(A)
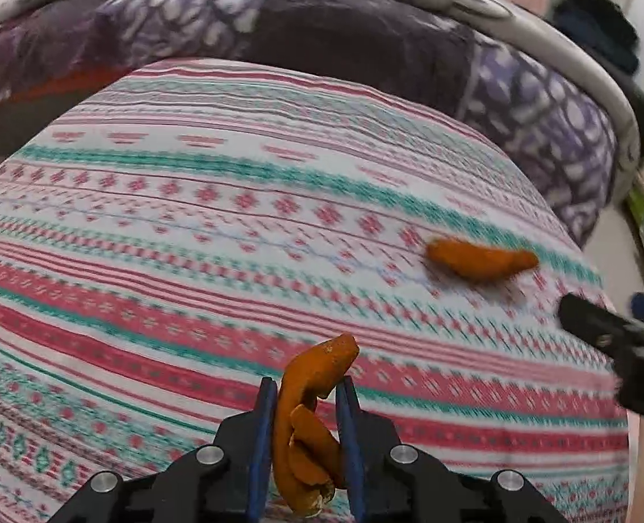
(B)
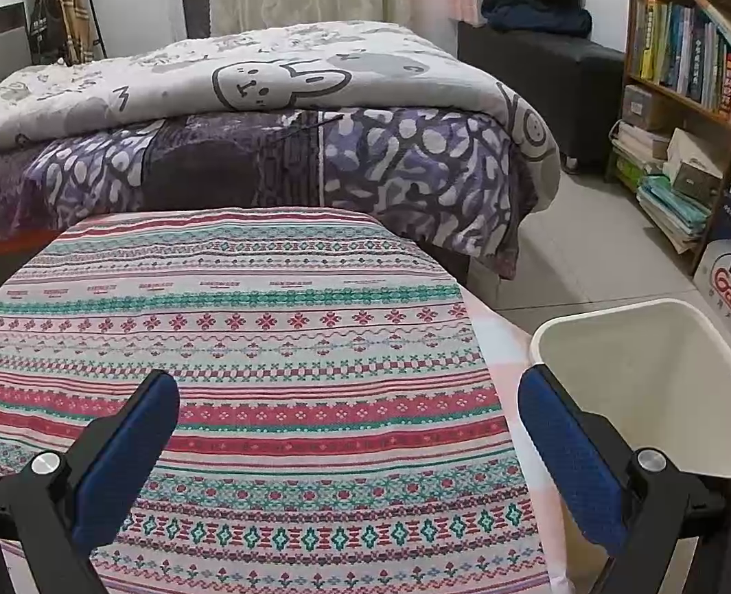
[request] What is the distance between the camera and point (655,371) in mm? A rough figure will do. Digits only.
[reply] 402
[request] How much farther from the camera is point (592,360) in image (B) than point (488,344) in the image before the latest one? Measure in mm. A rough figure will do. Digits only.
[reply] 194
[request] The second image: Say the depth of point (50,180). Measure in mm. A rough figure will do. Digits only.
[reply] 537
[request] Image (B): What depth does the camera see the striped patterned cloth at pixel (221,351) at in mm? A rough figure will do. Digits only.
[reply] 348
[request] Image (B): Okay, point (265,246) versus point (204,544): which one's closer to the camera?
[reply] point (204,544)
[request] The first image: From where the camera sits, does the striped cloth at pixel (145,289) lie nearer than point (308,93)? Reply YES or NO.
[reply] YES
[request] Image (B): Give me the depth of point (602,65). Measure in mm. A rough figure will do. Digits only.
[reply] 938
